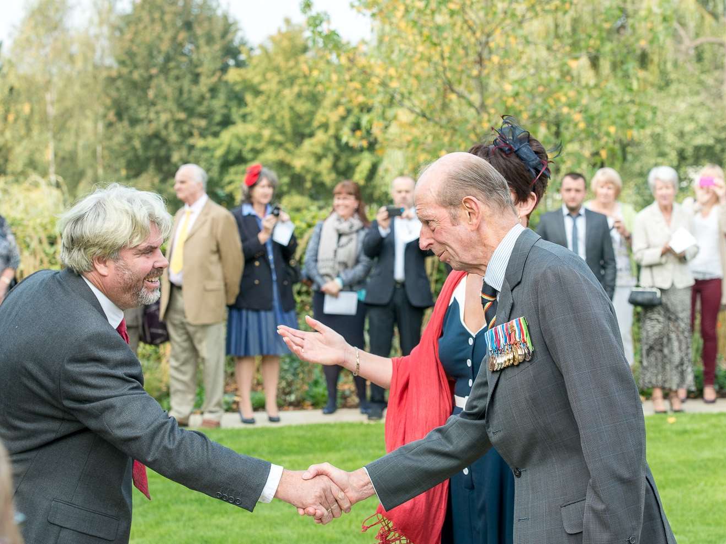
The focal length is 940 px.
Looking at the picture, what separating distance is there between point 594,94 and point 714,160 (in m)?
17.2

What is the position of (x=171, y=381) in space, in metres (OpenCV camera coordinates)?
(-1.92, 1.10, 9.41)

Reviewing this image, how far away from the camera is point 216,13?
1907 inches

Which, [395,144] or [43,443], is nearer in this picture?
[43,443]

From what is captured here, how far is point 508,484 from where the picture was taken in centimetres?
386

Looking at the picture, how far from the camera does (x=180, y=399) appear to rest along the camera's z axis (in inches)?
369

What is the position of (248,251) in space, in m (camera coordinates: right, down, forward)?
(-1.15, -0.21, 9.38)

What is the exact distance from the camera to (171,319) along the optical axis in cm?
941

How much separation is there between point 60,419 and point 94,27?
161 feet

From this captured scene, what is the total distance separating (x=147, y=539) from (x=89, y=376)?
2944mm

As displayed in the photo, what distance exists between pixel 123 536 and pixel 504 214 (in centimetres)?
178

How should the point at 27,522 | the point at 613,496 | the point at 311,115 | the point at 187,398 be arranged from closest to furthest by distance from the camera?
1. the point at 613,496
2. the point at 27,522
3. the point at 187,398
4. the point at 311,115

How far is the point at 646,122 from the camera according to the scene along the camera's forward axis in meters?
11.9

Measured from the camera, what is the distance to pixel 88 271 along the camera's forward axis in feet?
11.6

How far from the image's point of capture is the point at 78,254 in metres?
3.49

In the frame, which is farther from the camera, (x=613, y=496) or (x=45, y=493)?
(x=45, y=493)

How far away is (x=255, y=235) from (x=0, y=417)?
633cm

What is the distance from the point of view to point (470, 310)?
4.07 metres

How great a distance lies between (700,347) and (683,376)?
164cm

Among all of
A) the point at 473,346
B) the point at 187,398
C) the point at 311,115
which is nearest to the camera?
the point at 473,346

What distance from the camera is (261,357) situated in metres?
10.3

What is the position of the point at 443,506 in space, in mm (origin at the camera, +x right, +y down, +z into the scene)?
(344, 1003, 4008)
